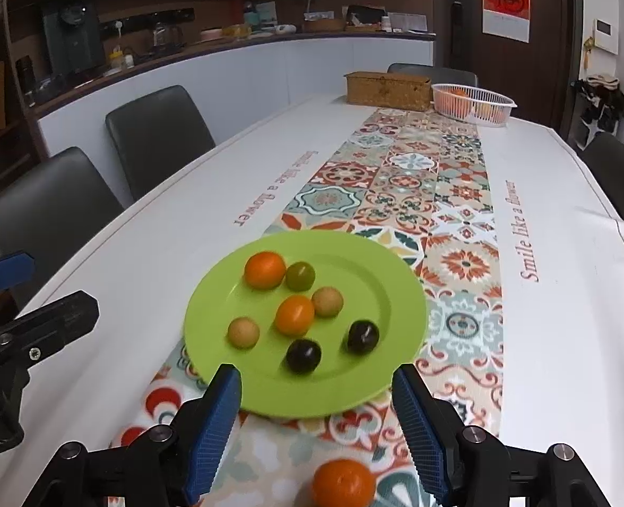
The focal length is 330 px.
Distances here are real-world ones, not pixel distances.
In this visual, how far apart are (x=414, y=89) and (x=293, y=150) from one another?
1.563ft

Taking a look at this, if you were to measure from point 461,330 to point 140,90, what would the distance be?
1208 millimetres

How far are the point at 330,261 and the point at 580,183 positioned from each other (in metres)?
0.60

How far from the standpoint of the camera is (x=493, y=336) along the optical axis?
0.859ft

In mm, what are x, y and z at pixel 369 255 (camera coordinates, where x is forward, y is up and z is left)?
(337, -2, -59)

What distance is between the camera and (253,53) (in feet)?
4.86

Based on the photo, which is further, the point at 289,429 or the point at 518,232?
the point at 518,232

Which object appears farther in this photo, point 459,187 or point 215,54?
point 215,54

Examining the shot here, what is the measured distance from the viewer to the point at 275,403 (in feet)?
0.71

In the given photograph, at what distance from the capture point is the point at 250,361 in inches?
10.09

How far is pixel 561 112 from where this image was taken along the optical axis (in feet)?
5.20

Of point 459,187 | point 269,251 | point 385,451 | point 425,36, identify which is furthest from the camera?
point 425,36

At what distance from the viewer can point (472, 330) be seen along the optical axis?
0.884ft

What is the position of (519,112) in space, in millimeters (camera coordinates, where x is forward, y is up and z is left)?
(1811, 1031, -1436)

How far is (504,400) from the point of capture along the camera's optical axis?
0.21 metres

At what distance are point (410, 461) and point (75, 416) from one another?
296mm

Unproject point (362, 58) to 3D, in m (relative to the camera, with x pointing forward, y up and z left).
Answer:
(1.663, 1.151, -0.285)

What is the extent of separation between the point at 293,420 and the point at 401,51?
192.8 centimetres

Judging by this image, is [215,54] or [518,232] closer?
[518,232]

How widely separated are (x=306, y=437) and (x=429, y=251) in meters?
0.25

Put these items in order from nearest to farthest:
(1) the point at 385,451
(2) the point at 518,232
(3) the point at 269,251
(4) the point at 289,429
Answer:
(1) the point at 385,451
(4) the point at 289,429
(3) the point at 269,251
(2) the point at 518,232

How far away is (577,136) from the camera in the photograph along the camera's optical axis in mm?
1487

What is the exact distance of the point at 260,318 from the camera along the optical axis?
29.7 cm
